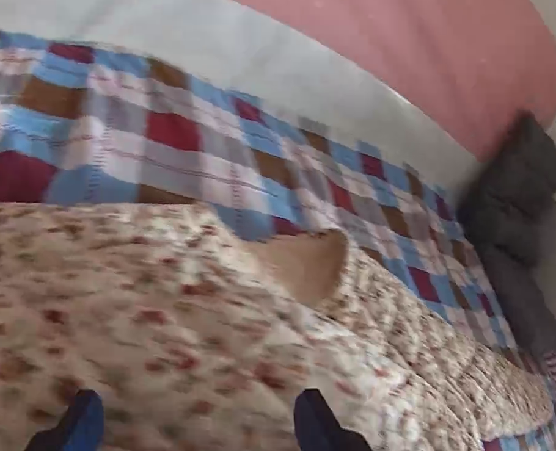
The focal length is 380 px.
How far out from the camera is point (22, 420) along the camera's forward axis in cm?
10.4

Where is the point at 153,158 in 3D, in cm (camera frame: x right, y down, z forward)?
(-13.2, -7.6, 39.3)

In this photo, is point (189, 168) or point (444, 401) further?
point (189, 168)

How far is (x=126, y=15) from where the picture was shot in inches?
20.00

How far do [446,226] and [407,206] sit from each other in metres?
0.23

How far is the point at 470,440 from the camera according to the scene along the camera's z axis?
1.066 ft

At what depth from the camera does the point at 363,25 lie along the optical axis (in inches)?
25.15

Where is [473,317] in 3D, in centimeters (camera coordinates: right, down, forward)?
(41.1, 16.4, 68.3)

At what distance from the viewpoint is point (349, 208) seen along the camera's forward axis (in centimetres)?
64.1

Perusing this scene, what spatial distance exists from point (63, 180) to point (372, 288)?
0.32 metres

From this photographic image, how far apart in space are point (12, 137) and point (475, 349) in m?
0.65

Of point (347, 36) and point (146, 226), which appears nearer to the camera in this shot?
point (146, 226)

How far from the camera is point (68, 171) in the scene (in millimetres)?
309

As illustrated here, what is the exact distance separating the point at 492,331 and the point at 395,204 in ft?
1.15

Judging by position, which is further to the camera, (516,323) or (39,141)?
(516,323)

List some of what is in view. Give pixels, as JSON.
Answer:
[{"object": "jacket", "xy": [140, 317]}]

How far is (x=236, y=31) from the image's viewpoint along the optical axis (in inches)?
23.23

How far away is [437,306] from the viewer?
59.4 cm
